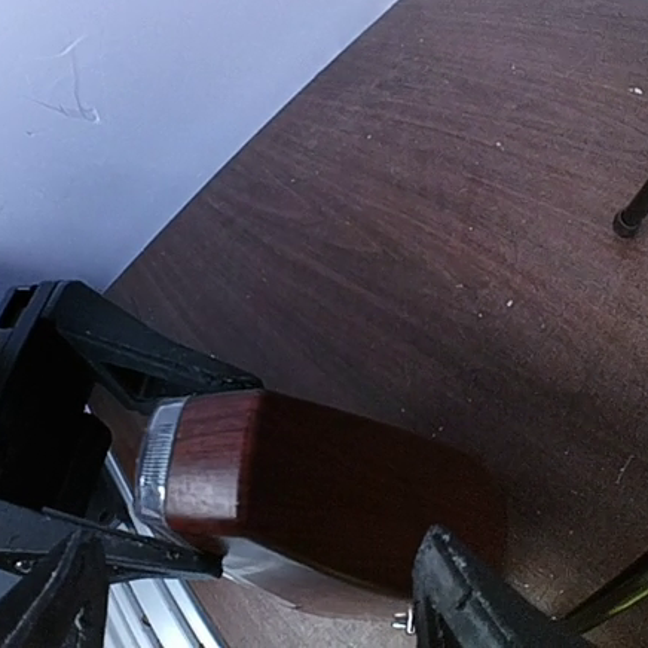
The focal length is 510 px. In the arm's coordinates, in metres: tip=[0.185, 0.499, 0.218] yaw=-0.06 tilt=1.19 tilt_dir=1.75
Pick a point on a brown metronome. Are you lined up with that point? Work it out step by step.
Brown metronome: pixel (317, 498)
Where the gripper would land if lowered straight down: (326, 574)
Offset right in the image ≈ 0.002 m
Offset up in the image ≈ 0.019 m
Image right, in the arm's axes = (cos(yaw), sin(yaw)) = (cos(-0.06), sin(-0.06)) = (0.998, -0.060)
Image up, in the arm's axes = (-sin(yaw), cos(yaw)) = (0.060, 0.998)
Move = offset right × image right + offset up × image up = 0.002 × (0.998, -0.060) + 0.019 × (0.060, 0.998) = (0.003, 0.019) m
Goal = tip + move = (0.185, 0.499) + (0.003, 0.019) = (0.188, 0.518) m
Distance to move = √(0.003² + 0.019²) = 0.019 m
Lined up (within 0.02 m)? 0.019 < 0.02, so yes
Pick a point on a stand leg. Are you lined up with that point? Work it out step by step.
Stand leg: pixel (630, 223)
Where the gripper would land if lowered straight down: (326, 574)
Offset right in the image ≈ 0.170 m
Offset up in the image ≈ 0.174 m
Image right, in the arm's axes = (cos(yaw), sin(yaw)) = (cos(-0.06), sin(-0.06)) = (0.998, -0.060)
Image up, in the arm's axes = (-sin(yaw), cos(yaw)) = (0.060, 0.998)
Move = offset right × image right + offset up × image up = 0.170 × (0.998, -0.060) + 0.174 × (0.060, 0.998) = (0.180, 0.163) m
Goal = tip + move = (0.185, 0.499) + (0.180, 0.163) = (0.365, 0.662) m
Distance to move = √(0.180² + 0.163²) = 0.243 m
Lined up (within 0.02 m)? 0.243 ≥ 0.02, so no
